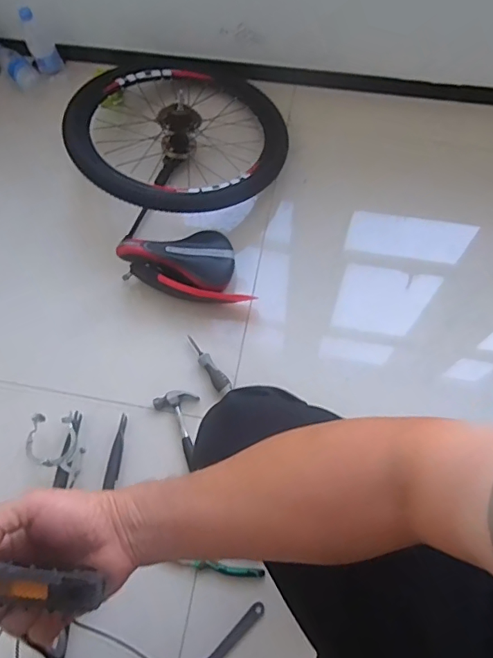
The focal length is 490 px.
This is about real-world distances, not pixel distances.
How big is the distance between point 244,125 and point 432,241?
69.04 inches

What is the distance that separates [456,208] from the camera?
8.043ft

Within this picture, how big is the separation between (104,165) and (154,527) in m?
0.89

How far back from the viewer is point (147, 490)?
39.2 centimetres

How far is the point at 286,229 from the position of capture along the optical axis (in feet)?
9.09

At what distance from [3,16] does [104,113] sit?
33.4cm

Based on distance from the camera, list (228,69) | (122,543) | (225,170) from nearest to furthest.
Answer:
1. (122,543)
2. (225,170)
3. (228,69)

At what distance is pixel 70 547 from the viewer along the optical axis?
0.37 m

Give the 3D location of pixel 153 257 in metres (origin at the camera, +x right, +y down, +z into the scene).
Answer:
(-0.197, -0.152, 1.045)

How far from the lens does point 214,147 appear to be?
3.797 feet

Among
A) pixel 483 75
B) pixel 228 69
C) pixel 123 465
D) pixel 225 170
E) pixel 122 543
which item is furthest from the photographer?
pixel 483 75

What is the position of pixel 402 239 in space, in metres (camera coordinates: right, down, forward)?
(0.843, -0.481, 2.670)

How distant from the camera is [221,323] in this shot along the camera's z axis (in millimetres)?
1095

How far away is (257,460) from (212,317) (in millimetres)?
753

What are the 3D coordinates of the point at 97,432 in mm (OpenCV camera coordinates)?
(-301, 209, 997)

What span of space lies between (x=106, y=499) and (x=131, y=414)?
0.64m

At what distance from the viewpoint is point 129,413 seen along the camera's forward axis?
1.02 meters

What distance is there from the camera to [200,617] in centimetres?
89.6

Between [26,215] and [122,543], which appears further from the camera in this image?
[26,215]

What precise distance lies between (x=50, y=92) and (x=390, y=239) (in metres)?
1.89

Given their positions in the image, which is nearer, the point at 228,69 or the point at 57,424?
the point at 57,424

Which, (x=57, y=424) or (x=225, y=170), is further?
(x=225, y=170)

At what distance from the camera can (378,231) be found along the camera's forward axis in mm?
2684
